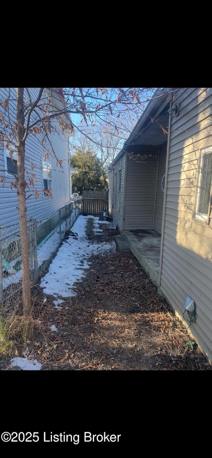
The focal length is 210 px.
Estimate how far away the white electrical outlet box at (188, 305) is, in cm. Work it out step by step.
Edges: (188, 296), (187, 311)
Actual span ≈ 17.7 cm
Span in pixels = √((188 − 187)² + (311 − 296)²) = 15 px
Depth = focal length × actual span ÷ span in pixels = 210 × 17.7 ÷ 15 = 247.8 cm
